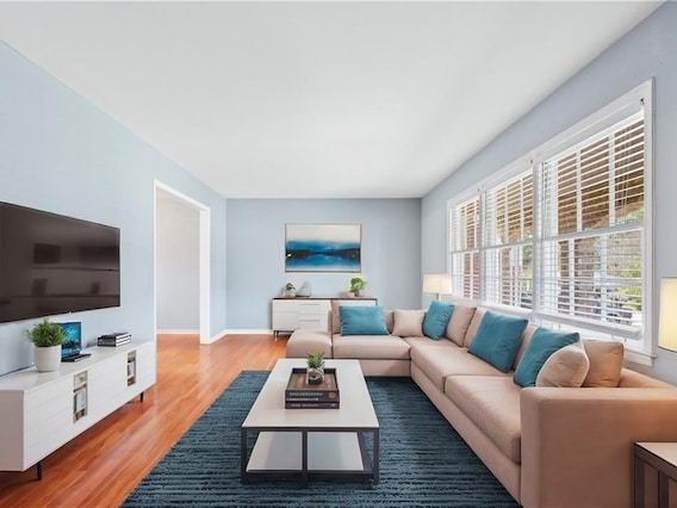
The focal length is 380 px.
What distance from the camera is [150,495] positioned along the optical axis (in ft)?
6.81

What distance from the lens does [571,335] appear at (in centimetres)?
240

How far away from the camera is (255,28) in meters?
2.20

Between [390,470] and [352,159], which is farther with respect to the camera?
[352,159]

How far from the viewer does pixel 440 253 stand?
6.26m

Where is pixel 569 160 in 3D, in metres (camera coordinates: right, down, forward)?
(1.77, -0.72, 2.98)

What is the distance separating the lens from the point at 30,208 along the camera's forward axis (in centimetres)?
254

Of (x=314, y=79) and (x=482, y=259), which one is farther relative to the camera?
(x=482, y=259)

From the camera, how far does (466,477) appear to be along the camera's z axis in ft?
7.48

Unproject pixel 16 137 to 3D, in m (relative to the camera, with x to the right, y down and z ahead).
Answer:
(-2.08, -0.75, 2.46)

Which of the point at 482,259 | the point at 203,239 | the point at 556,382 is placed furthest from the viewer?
the point at 203,239

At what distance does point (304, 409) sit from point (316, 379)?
342 millimetres

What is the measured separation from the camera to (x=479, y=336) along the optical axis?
3489 millimetres

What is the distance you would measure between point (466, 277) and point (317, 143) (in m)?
2.70

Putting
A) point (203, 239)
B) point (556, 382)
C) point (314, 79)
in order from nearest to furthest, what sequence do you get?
point (556, 382)
point (314, 79)
point (203, 239)

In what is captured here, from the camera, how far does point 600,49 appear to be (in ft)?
8.06

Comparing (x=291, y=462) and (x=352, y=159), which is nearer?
(x=291, y=462)

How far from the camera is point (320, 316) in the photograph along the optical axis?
6.94 meters

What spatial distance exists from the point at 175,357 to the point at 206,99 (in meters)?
3.77

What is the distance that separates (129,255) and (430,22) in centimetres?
335

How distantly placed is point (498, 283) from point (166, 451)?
3557 millimetres

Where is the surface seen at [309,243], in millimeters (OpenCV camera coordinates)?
(-565, -197, 7407)

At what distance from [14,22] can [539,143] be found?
374 cm
